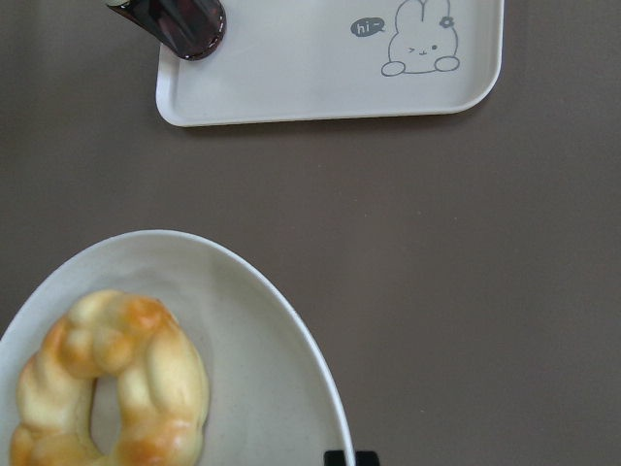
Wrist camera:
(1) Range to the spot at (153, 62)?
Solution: The distance from the camera to the spot at (153, 62) is 45.5 cm.
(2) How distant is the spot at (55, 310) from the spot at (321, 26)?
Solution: The real-world distance between the spot at (321, 26) and the spot at (55, 310) is approximately 30.6 cm.
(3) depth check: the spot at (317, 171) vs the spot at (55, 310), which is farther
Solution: Between the spot at (317, 171) and the spot at (55, 310), the one lying at greater depth is the spot at (317, 171).
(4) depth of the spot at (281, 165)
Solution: The depth at the spot at (281, 165) is 39.1 cm.
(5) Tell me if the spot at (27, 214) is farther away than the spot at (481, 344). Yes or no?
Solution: yes
